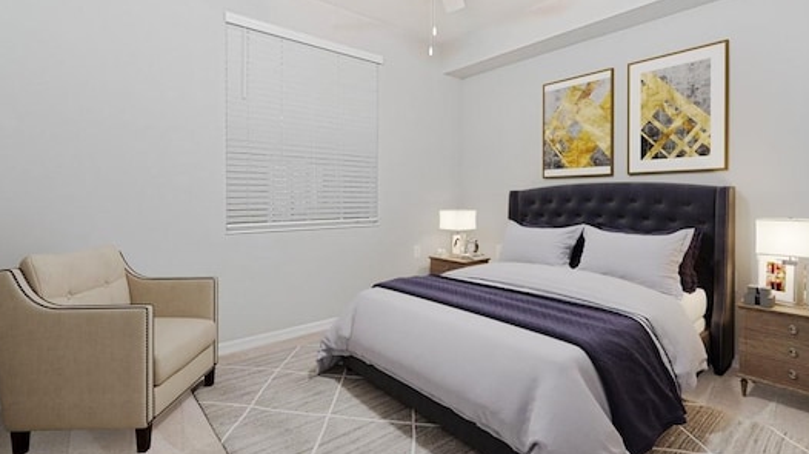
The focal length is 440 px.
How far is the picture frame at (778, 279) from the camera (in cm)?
262.9
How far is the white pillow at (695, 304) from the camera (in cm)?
278.3
